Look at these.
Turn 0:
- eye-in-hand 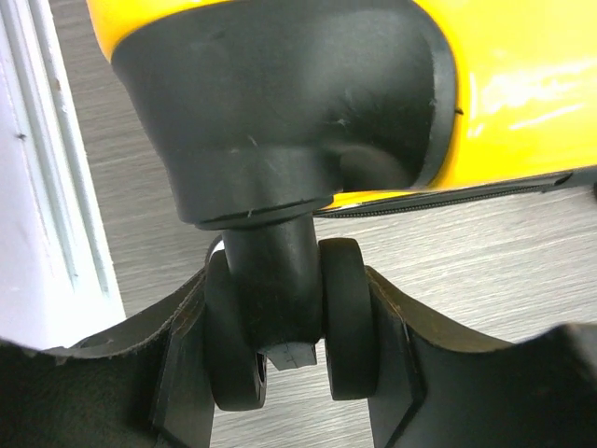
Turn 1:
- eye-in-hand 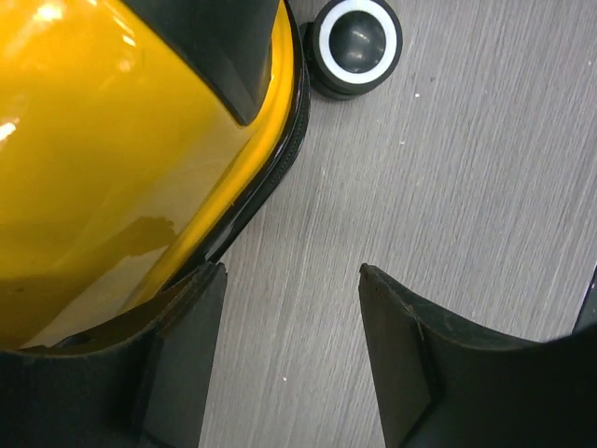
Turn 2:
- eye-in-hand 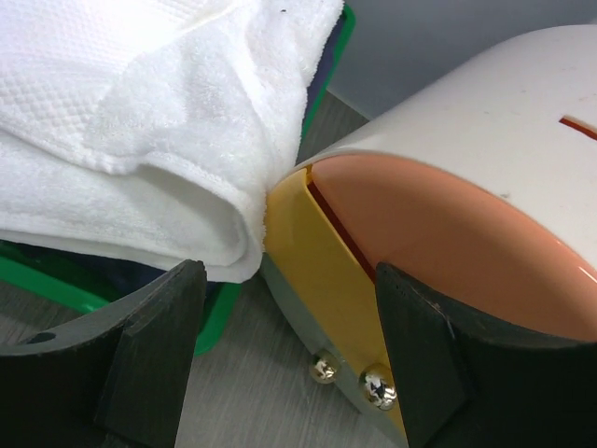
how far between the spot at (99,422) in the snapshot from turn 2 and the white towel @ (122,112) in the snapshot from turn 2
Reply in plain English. Just about 13.9 centimetres.
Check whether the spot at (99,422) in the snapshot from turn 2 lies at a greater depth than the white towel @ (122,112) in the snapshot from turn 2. no
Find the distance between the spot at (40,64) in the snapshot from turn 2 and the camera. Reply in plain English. Its depth is about 15.3 centimetres.
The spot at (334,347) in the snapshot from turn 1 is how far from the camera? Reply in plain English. Approximately 28.7 centimetres.
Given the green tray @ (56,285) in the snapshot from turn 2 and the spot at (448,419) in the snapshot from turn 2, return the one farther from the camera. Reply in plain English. Looks like the green tray @ (56,285) in the snapshot from turn 2.
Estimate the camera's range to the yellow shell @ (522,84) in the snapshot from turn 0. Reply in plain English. Roughly 8.4 centimetres.
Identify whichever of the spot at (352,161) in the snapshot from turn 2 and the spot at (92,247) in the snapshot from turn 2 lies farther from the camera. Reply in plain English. It would be the spot at (92,247) in the snapshot from turn 2.
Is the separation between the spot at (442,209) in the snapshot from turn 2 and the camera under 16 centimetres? yes
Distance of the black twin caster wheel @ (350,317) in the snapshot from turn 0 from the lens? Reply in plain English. It's roughly 10.4 centimetres from the lens.
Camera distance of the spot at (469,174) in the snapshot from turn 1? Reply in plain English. Around 26.8 centimetres.
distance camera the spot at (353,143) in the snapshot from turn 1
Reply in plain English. Approximately 26.3 centimetres.
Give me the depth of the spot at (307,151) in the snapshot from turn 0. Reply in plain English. 8.5 centimetres.
